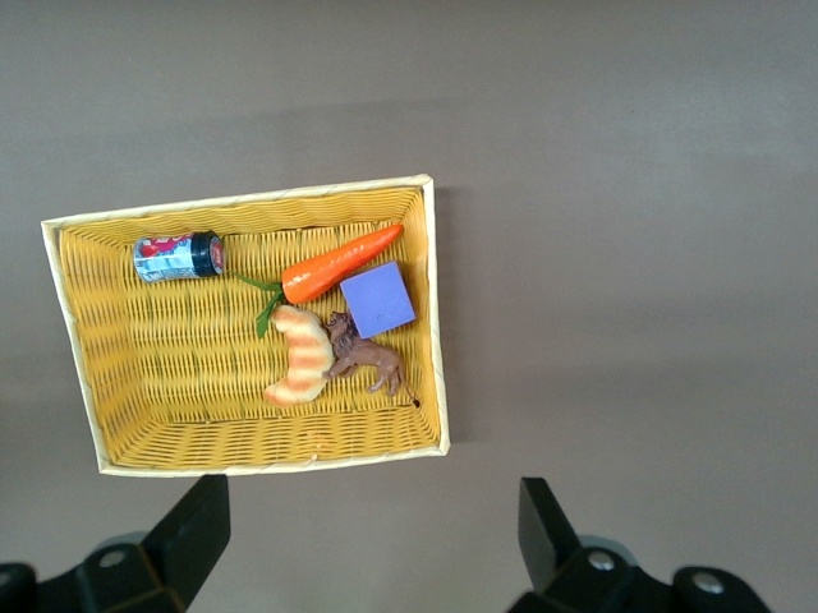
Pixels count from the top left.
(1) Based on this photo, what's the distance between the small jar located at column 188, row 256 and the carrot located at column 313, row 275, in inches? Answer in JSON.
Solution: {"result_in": 5.0}
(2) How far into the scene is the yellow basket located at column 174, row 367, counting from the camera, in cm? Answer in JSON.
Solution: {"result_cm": 57.5}
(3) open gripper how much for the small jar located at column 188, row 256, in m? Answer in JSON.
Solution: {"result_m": 0.042}
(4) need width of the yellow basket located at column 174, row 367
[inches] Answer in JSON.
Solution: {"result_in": 15.1}
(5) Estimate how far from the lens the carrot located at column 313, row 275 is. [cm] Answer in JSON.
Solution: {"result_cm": 52.0}
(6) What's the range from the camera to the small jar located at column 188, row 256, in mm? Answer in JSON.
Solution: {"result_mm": 501}
